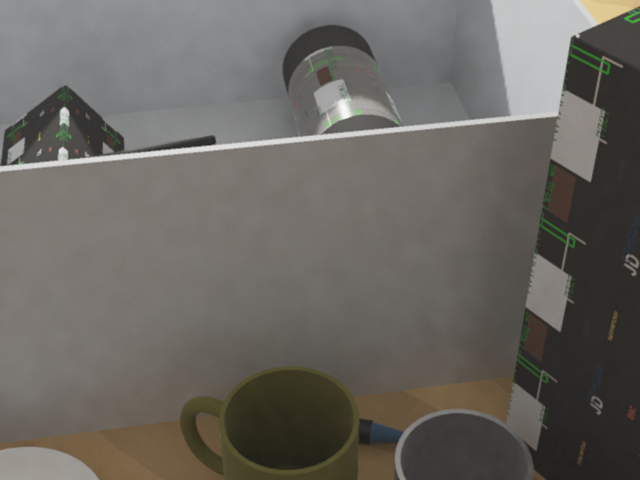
**Question:** distance from camera to the spot at pixel (255,280)? Give it in m.
**Answer:** 0.640

**Question:** If I'm looking through this camera, how far away is the mug @ (280,428)? Give it in m.
**Answer:** 0.649

**Question:** For my depth test, please say which of the spot at pixel (190,40) and the spot at pixel (630,181) is the farther object.
**Answer:** spot at pixel (190,40)

**Question:** Find the distance between the spot at pixel (630,181) and the mug @ (280,428). Give it in m.
**Answer:** 0.272

**Question:** Compute the norm of the vector from the spot at pixel (128,407) to the spot at pixel (436,283). Give it in m.
**Answer:** 0.222

**Question:** Estimate the camera's range to the spot at pixel (422,272). Give it in m.
**Answer:** 0.659

